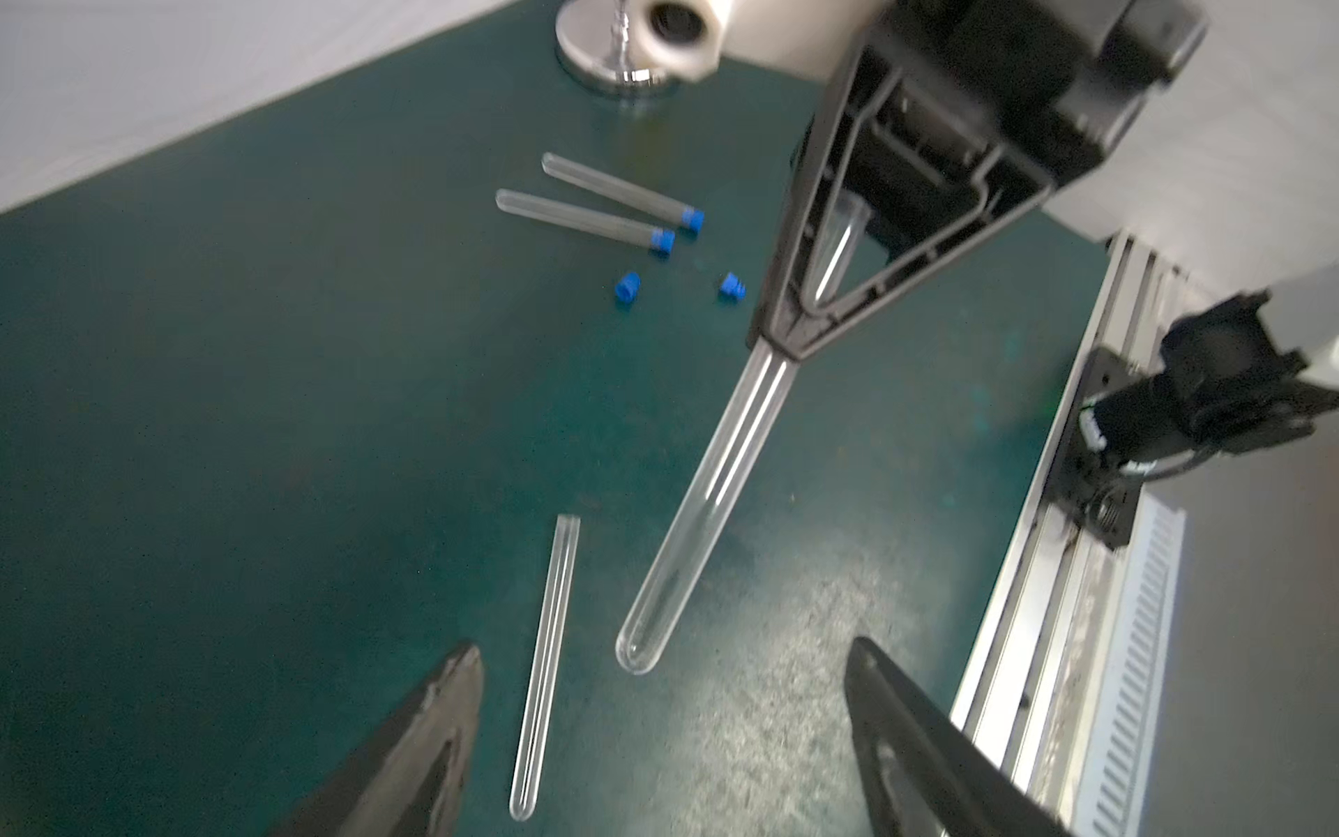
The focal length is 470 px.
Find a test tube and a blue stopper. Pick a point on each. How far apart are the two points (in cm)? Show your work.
Test tube: pixel (523, 204), depth ≈ 43.1 cm
Blue stopper: pixel (625, 291), depth ≈ 39.9 cm
Difference across the image ≈ 12.6 cm
Depth difference = 43.1 − 39.9 = 3.2 cm
Total distance = √(difference across the image² + depth difference²) = √(12.6² + 3.2²) = 13.0 cm
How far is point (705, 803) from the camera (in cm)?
27.1
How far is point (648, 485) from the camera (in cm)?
34.2
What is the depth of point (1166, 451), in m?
0.38
